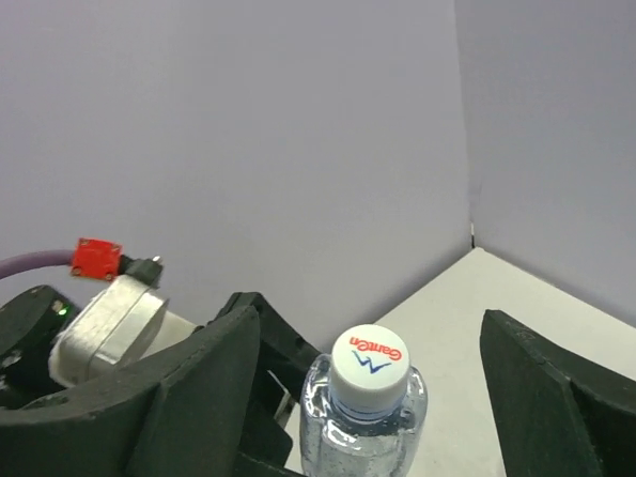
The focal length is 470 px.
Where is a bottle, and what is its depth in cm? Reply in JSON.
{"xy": [362, 403], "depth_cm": 18.0}
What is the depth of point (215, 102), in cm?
58.0
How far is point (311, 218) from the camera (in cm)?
75.2
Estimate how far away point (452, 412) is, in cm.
76.3
